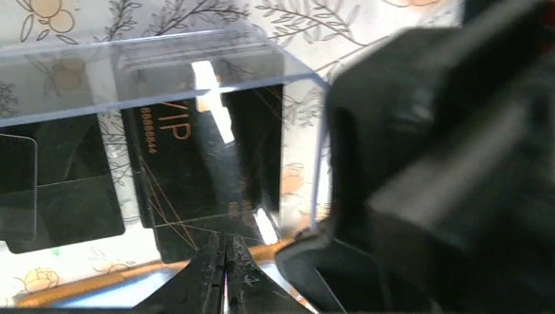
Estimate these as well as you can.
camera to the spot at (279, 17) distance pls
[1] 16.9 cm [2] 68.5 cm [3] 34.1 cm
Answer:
[1] 16.9 cm
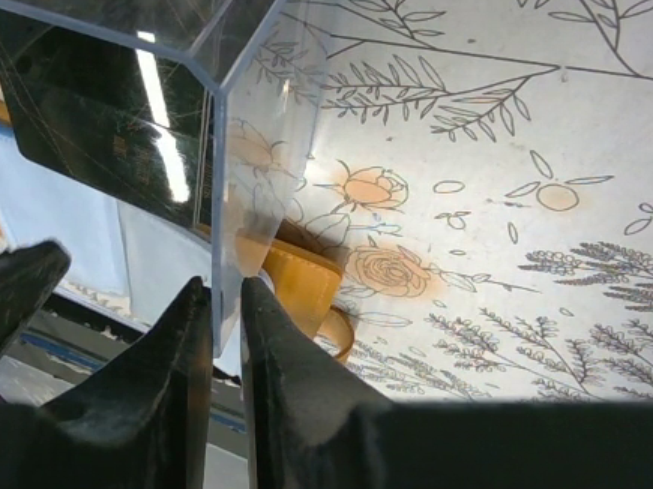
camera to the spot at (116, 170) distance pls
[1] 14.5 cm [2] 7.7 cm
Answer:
[1] 14.5 cm
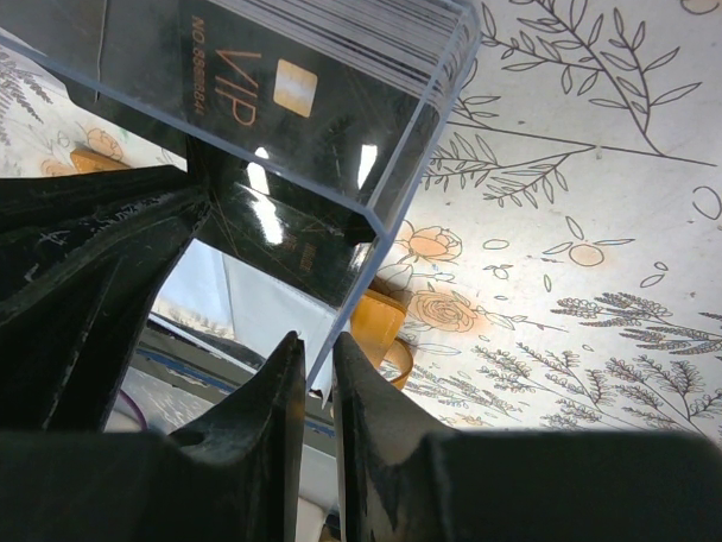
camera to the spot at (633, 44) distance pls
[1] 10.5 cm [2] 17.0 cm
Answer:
[1] 10.5 cm
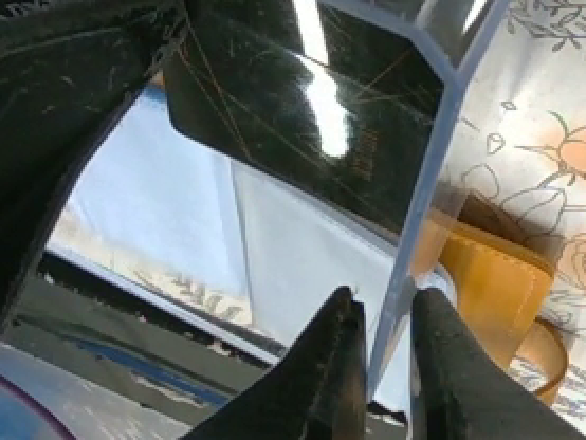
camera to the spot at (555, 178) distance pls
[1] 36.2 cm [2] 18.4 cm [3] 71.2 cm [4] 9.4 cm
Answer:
[2] 18.4 cm
